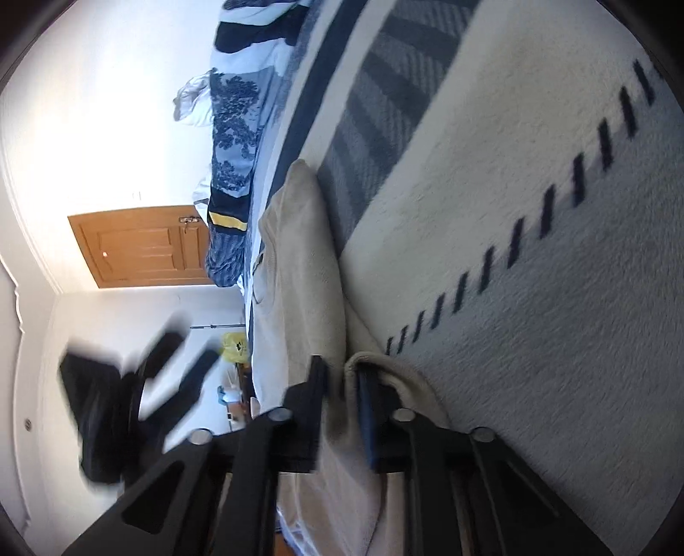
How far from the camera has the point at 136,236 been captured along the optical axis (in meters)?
1.74

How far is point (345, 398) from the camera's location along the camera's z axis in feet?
0.40

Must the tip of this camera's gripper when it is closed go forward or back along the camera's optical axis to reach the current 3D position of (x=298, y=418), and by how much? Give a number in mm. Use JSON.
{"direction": "back", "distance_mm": 46}

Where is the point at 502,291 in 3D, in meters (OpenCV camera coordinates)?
(0.051, -0.001, 0.070)

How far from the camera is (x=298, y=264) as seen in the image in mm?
179

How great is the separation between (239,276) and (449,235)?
1111mm

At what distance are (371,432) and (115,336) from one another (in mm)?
2757

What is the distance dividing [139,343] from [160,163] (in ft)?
5.24

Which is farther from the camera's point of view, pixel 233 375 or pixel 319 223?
pixel 233 375

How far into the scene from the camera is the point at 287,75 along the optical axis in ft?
1.21

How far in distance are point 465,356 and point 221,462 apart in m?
0.09

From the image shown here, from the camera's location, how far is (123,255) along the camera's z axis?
181.6 centimetres

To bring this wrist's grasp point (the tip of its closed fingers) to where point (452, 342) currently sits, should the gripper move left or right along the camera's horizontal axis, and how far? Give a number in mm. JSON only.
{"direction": "right", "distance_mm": 41}

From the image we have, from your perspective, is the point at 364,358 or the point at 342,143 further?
the point at 342,143

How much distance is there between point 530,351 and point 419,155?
9.0cm

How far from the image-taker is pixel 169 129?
1191 mm

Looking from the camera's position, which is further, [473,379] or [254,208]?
[254,208]

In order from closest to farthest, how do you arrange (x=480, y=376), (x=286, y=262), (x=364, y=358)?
(x=480, y=376) < (x=364, y=358) < (x=286, y=262)

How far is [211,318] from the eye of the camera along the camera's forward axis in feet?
7.76

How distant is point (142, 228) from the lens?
1.71 metres

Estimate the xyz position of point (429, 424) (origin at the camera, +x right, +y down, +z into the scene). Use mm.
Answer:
(29, 42, 73)

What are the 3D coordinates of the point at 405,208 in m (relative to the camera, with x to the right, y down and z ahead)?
(0.031, -0.038, 0.112)

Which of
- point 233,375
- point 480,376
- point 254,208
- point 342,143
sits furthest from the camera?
point 233,375

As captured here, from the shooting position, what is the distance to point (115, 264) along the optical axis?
1.84 m

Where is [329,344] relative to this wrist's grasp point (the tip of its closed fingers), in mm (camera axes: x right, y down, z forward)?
(-6, -10, 5)

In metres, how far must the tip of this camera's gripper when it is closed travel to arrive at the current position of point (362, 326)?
0.03

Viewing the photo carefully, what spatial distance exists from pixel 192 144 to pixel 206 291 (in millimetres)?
1555
